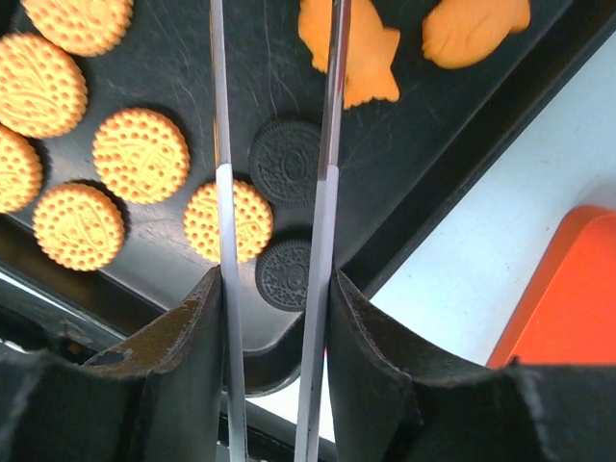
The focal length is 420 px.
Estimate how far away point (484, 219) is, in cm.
23.6
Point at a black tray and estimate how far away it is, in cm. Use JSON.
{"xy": [409, 164], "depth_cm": 22.3}
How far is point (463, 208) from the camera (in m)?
0.234
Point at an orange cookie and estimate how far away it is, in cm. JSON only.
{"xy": [30, 76], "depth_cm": 19.6}
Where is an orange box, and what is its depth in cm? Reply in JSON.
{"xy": [600, 315], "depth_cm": 25.6}
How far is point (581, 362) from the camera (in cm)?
26.9
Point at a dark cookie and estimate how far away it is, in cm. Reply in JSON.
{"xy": [282, 265], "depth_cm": 23.1}
